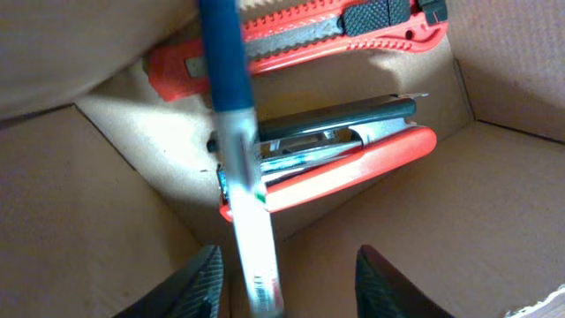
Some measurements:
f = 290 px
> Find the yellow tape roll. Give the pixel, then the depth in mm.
not in the image
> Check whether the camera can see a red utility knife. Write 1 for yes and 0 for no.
1
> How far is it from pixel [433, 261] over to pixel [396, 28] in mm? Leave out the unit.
111
